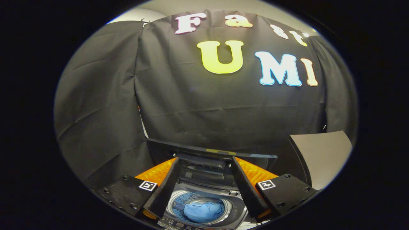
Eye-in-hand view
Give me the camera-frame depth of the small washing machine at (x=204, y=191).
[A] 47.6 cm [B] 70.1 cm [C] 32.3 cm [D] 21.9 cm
[C]
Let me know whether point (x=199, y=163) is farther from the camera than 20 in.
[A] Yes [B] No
[B]
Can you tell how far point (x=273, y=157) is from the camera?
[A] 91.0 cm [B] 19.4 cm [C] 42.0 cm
[B]
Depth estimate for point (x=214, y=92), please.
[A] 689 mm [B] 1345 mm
[A]
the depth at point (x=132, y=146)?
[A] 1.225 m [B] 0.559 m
[B]
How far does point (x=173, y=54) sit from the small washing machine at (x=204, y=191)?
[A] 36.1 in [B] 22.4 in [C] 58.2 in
[A]
